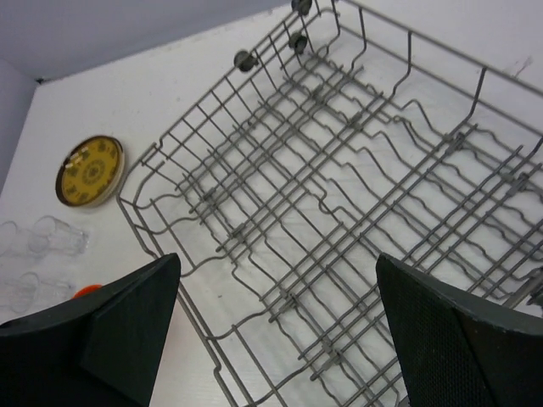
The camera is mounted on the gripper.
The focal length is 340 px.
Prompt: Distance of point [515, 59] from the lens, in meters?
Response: 0.429 m.

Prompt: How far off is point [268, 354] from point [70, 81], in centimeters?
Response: 79.3 cm.

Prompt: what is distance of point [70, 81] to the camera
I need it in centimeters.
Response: 80.0 cm.

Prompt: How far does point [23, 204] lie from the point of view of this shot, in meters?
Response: 0.705 m.

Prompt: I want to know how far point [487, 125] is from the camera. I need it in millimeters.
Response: 413 mm.

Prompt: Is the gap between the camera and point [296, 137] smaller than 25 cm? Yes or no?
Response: No.

